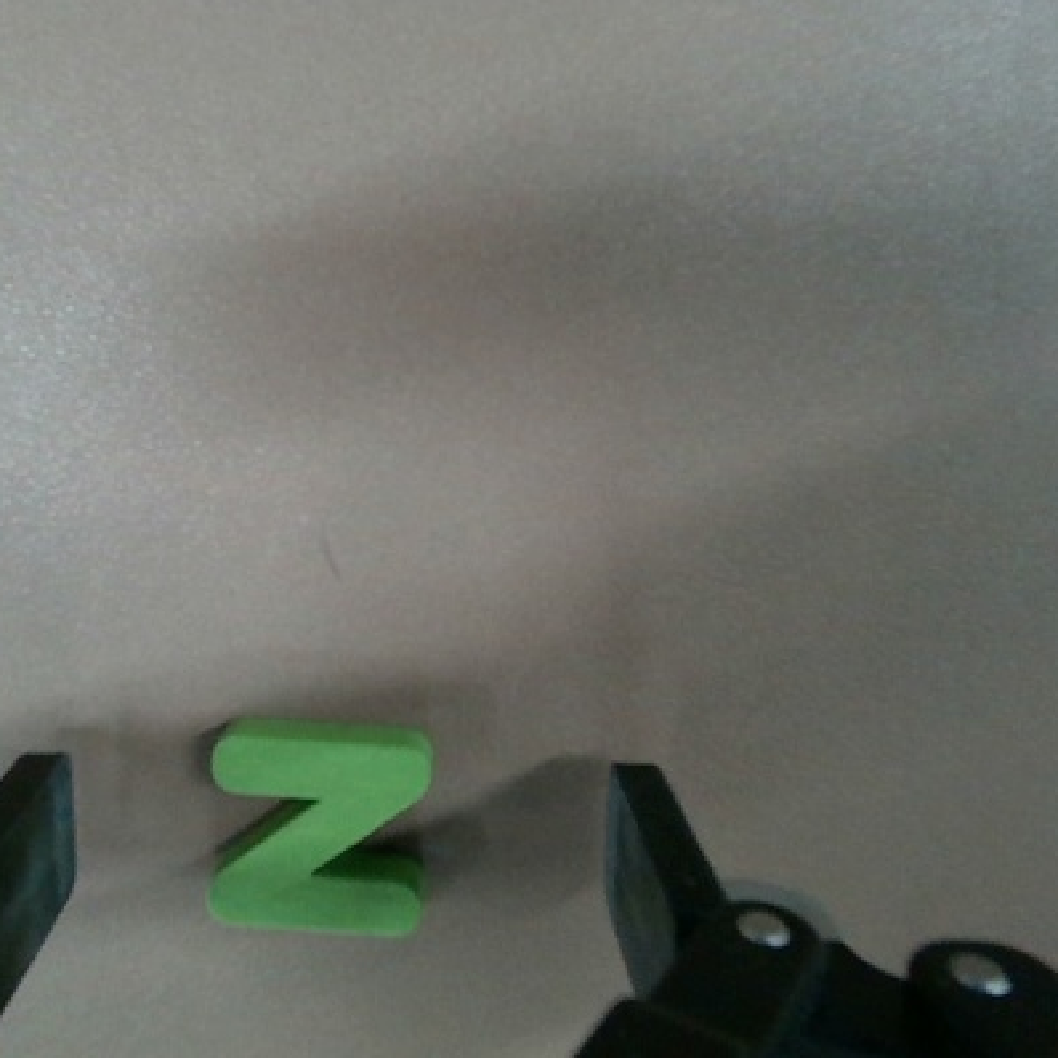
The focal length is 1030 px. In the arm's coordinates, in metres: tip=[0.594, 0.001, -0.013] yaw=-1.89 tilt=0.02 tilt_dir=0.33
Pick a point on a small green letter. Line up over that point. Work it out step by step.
Small green letter: at (299, 873)
Spot straight below the gripper: (339, 820)
Gap right in the picture ~ -0.005 m
Gap up in the picture ~ -0.001 m
Picture right, in the arm's axes = (cos(yaw), sin(yaw)) = (cos(-1.89), sin(-1.89)) = (-0.314, -0.949)
Picture up, in the arm's axes = (-sin(yaw), cos(yaw)) = (0.949, -0.314)
Move = gap right * picture right + gap up * picture up = -0.005 * (-0.314, -0.949) + (-0.001) * (0.949, -0.314) = (0.001, 0.005) m
Target = tip + move = (0.594, 0.001) + (0.001, 0.005) = (0.595, 0.006) m
Distance to move = sqrt(0.001**2 + 0.005**2) = 0.005 m
Lined up to begin with (within 0.02 m)? 0.005 < 0.02, so yes
